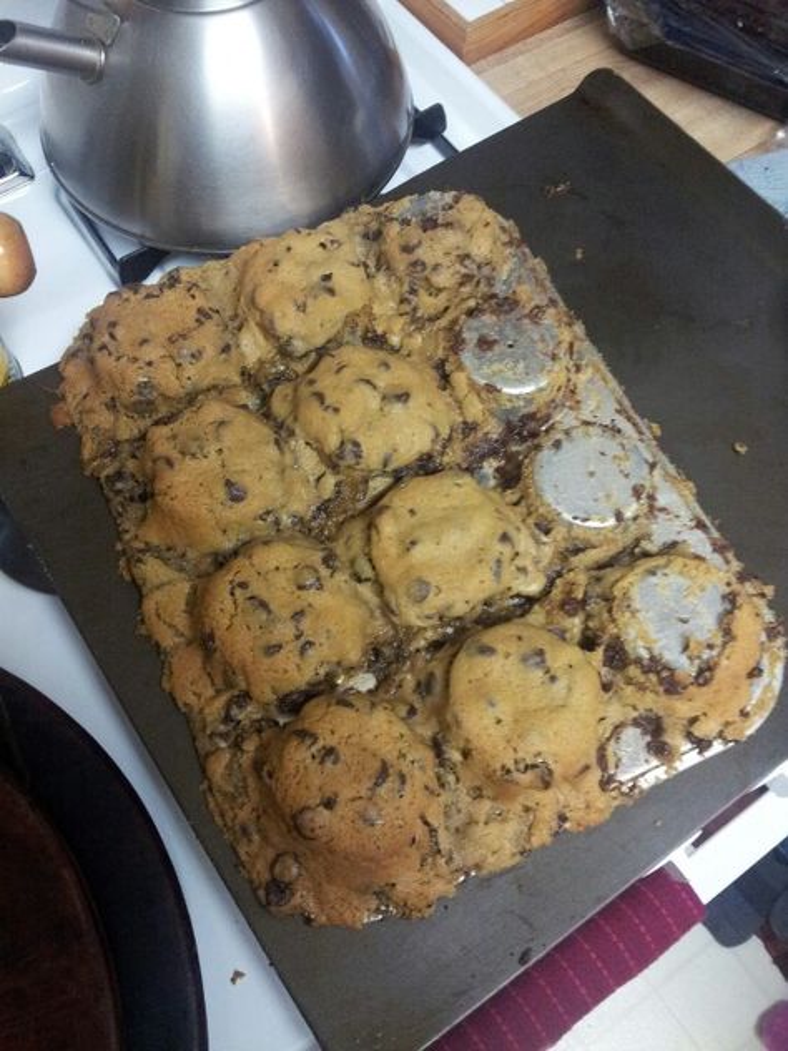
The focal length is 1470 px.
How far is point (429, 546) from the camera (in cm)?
66.3
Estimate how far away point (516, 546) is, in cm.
67.3
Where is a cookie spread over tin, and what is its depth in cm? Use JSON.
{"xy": [404, 552], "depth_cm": 66.4}
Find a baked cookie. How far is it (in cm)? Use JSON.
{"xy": [336, 814], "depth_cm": 61.5}
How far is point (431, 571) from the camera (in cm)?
66.2
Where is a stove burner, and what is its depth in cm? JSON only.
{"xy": [147, 256], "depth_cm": 81.7}
